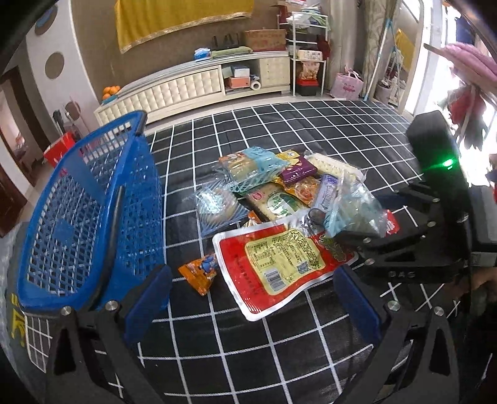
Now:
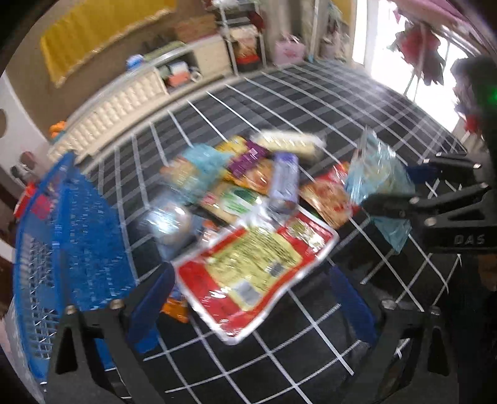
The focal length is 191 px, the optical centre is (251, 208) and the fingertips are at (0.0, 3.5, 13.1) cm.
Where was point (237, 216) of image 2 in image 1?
[279, 215]
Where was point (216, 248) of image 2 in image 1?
[257, 235]
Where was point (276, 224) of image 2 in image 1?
[311, 232]
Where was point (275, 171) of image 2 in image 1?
[320, 188]
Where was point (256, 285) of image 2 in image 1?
[284, 276]
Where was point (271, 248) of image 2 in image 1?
[303, 249]
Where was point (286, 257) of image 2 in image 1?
[313, 260]
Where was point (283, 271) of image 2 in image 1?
[308, 271]
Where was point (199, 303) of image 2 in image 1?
[230, 276]
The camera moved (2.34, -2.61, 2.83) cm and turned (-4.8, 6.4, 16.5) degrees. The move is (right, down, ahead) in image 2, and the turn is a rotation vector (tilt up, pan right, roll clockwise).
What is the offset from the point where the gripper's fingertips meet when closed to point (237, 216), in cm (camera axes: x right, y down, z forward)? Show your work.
Match in image 1: (279, 215)
Lens distortion: small
Without the rotation = (279, 215) rotated by (4.8, -6.4, -16.5) degrees = (256, 194)
Shift in y = 194 - 216 = -22 px
Pixels from centre = 194 - 208 = -14 px
Depth = (focal length * move down - pixels from centre * move ahead) / shift = (191 * (-2.61) - (-14) * 2.83) / (-22) = (-498.51 - (-39.62)) / (-22) = -458.89 / (-22) = 20.9 cm
Right of the camera = (x - centre x) * depth / focal length = (237 - 251) * 20.9 / 191 = -1.5 cm
Down from the camera = (y - centre y) * depth / focal length = (216 - 208) * 20.9 / 191 = 0.9 cm
From the fingertips = (right, down, depth) - fingertips = (-1.5, 0.9, 20.9) - (0.0, 3.5, 13.1) = (-1.5, -2.6, 7.8) cm
Would closing now pinch that exact spot? no
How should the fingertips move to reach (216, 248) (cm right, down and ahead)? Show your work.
Match in image 1: (257, 235)
Lens distortion: small
Without the rotation = (257, 235) rotated by (4.8, -6.4, -16.5) degrees = (241, 219)
Shift in y = 219 - 248 = -29 px
Pixels from centre = 219 - 208 = 11 px
Depth = (focal length * move down - pixels from centre * move ahead) / shift = (191 * (-2.61) - 11 * 2.83) / (-29) = (-498.51 - 31.13) / (-29) = -529.64 / (-29) = 18.3 cm
Right of the camera ≈ -3.5 cm
Down from the camera ≈ 4.0 cm
From the fingertips = (right, down, depth) - fingertips = (-3.5, 4.0, 18.3) - (0.0, 3.5, 13.1) = (-3.5, 0.5, 5.2) cm
Would closing now pinch that exact spot? no
